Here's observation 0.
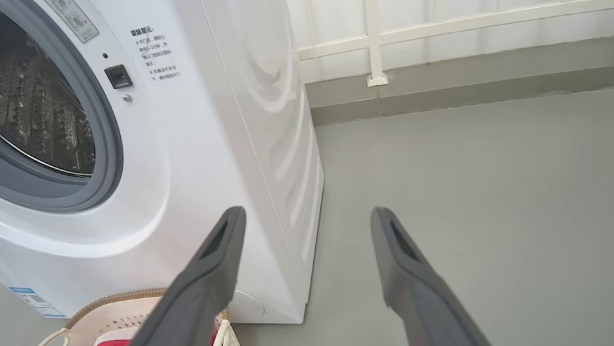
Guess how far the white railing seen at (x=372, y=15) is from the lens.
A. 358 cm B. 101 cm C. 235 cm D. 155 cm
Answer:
B
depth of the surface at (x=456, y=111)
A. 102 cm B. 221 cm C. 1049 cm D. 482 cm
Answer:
A
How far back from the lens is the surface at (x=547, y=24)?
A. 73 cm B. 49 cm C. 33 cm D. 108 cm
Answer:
D
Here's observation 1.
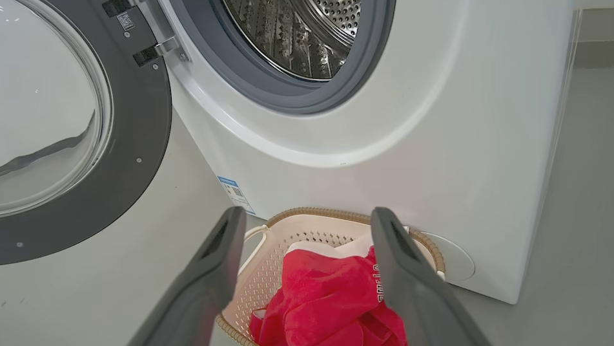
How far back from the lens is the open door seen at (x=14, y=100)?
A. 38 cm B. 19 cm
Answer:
A
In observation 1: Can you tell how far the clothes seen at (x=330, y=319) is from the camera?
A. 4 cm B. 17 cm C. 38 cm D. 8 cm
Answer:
C
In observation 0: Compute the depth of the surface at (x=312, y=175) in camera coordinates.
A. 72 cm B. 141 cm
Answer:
A
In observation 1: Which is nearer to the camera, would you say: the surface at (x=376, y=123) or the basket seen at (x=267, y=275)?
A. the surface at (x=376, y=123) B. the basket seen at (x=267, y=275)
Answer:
A
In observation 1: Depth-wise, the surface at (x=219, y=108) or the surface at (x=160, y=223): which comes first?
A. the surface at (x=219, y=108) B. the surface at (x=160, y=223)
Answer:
A
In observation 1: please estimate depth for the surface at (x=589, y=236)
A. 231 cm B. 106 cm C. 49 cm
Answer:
C
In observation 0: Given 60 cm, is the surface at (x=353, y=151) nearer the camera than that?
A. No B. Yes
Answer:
A
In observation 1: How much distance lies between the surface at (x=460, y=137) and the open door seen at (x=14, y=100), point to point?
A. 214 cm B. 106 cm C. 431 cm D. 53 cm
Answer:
D
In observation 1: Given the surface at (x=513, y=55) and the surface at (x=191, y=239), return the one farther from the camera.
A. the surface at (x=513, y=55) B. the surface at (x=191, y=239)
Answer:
B
